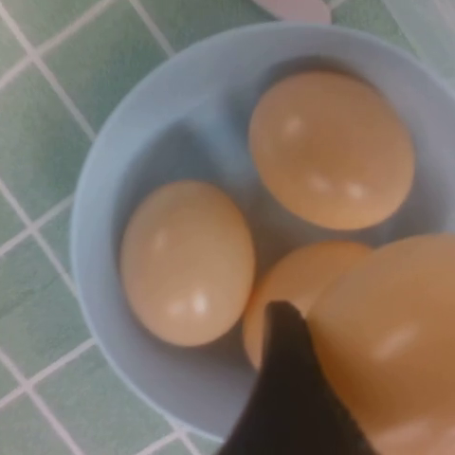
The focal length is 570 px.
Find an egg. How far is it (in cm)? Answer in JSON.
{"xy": [333, 149], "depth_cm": 16.9}
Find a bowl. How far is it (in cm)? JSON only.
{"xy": [178, 128], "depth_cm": 20.5}
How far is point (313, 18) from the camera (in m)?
0.197
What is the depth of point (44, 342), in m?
0.232
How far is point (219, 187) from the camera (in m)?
0.211
